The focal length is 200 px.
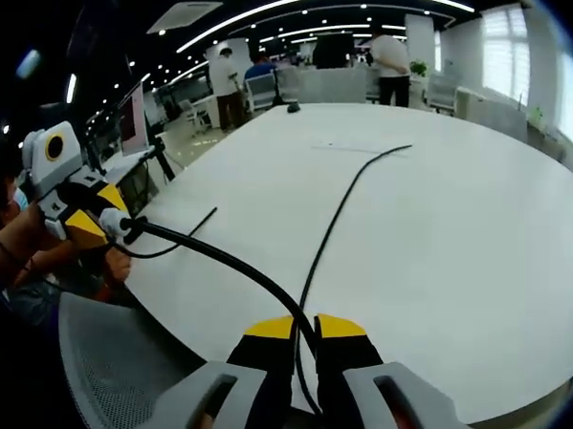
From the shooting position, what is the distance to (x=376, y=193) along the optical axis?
1.259 feet

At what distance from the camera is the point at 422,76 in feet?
7.541

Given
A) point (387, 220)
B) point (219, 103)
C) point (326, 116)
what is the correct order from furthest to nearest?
1. point (219, 103)
2. point (326, 116)
3. point (387, 220)

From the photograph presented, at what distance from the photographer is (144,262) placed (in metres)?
0.370

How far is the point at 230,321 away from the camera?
0.249 metres

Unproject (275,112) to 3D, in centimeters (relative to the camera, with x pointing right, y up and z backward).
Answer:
(-7.2, 58.8, -105.7)

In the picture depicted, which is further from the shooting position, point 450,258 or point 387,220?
point 387,220

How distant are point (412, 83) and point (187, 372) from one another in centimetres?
372.5

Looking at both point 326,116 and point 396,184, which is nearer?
point 396,184

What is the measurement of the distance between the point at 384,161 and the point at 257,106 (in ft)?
8.749

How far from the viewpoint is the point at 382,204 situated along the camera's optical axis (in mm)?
357

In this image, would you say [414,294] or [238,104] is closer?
[414,294]

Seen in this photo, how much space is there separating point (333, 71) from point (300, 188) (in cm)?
104.2

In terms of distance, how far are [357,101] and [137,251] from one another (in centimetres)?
131.3

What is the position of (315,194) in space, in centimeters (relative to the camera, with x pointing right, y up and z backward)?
(6.0, 4.2, -42.0)

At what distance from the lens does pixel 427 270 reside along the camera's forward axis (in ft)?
0.778

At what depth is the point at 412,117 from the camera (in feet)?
2.362

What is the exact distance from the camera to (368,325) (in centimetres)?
20.8

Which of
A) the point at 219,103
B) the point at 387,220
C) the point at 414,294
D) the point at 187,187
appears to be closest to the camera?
the point at 414,294

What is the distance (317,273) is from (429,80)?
143.02 inches

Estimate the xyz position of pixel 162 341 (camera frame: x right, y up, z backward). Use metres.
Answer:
(-0.211, -0.208, -0.239)

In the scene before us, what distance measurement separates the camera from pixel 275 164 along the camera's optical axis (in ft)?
1.817

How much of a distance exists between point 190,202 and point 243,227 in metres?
0.221
